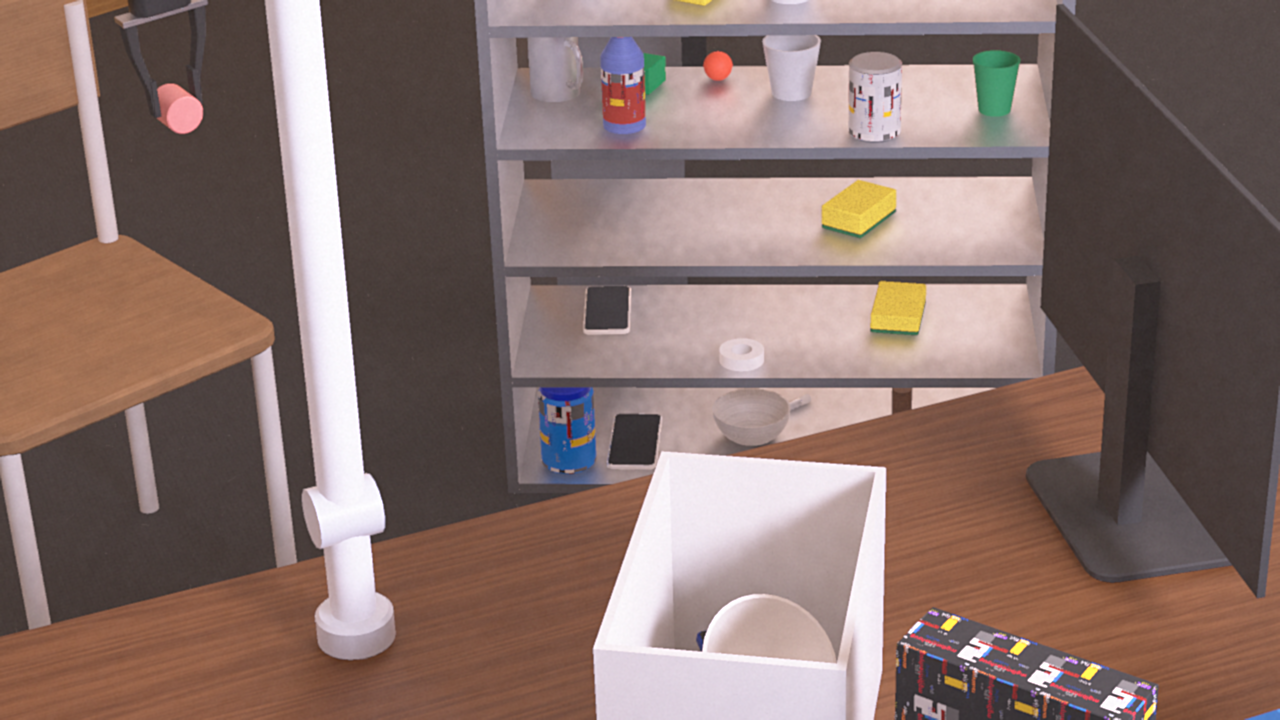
Has the cylinder at (179, 109) got more than 3.7 metres of space between it and the camera?

No.

Of the two, the spot at (549, 241) and the spot at (699, 504), which one is farther back?

spot at (549, 241)

If I'm looking through this camera, how far away is the monitor at (1158, 331) in m? Digits only.

2.38

So is the spot at (100, 398) further from the camera than 6 metres, would you say?

No.

checking depth order, the spot at (213, 522) or the spot at (1094, 255) nearer the camera?

spot at (1094, 255)

From where this photo was taken, how far away is the spot at (1222, 504) in m? Digits only.

2.28

